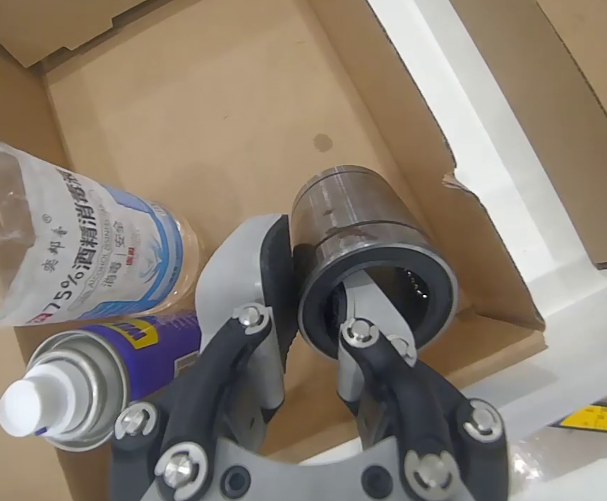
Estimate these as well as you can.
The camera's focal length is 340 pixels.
(1) What's the depth of the point at (344, 34) in this frame? A rough figure will do.
Solution: 189 mm.
(2) Depth of the point at (319, 106) minus depth of the blue spray can at (71, 394)? A rough figure will do.
Solution: 108 mm.
(3) between the point at (437, 313) and the point at (322, 416) which is further from camera
Solution: The point at (322, 416).
(4) How far does the camera sit from the dark metal cylindrical bearing at (363, 223)? A rough figure will do.
Solution: 118 mm.
(5) So how far is the dark metal cylindrical bearing at (363, 223) from the point at (437, 313)? A rough figure will do.
Solution: 43 mm.
(6) Which is farther from the spot the photo was taken from, the point at (423, 252) or the point at (509, 340)?
Solution: The point at (509, 340).
(7) Distance from the point at (344, 34) to the blue spray can at (71, 394)? A rough figure will do.
Solution: 213 mm.
(8) From the camera, how far is the point at (448, 3)? A rough figure will do.
Solution: 211 mm.
